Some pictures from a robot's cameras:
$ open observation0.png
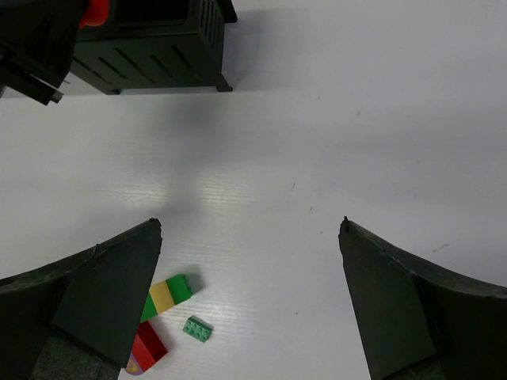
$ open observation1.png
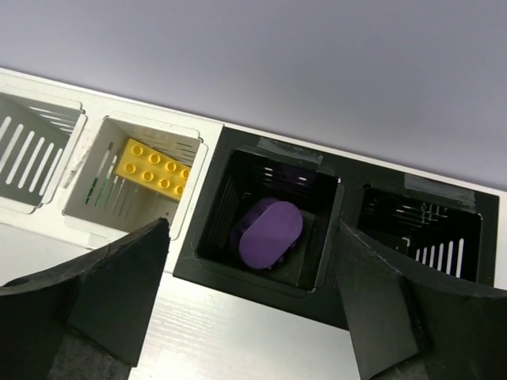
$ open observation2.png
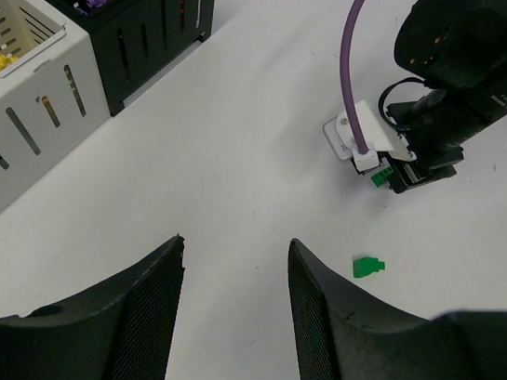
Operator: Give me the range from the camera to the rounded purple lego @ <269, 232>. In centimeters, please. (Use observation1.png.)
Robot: Relative to the camera, the rounded purple lego @ <269, 232> sits at a depth of 26.8 cm.
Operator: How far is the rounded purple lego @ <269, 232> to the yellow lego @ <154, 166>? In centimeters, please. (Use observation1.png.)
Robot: distance from the rounded purple lego @ <269, 232> to the yellow lego @ <154, 166> is roughly 11.2 cm
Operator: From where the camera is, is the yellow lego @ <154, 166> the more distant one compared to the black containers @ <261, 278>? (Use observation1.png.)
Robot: Yes
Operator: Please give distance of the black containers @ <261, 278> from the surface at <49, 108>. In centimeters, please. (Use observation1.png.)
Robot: The distance separating the black containers @ <261, 278> and the surface at <49, 108> is roughly 21.0 cm.
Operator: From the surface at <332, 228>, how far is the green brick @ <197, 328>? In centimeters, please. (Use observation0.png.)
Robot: The distance of the surface at <332, 228> from the green brick @ <197, 328> is about 20.4 cm.
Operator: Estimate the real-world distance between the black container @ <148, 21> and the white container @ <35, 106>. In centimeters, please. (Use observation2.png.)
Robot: The white container @ <35, 106> lies at a distance from the black container @ <148, 21> of about 14.5 cm.
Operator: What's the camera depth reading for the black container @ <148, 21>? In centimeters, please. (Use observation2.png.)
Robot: The distance from the camera to the black container @ <148, 21> comes out to 38.1 cm.
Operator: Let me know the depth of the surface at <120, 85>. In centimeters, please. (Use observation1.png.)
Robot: Along the camera's viewing axis, the surface at <120, 85> is 36.1 cm out.
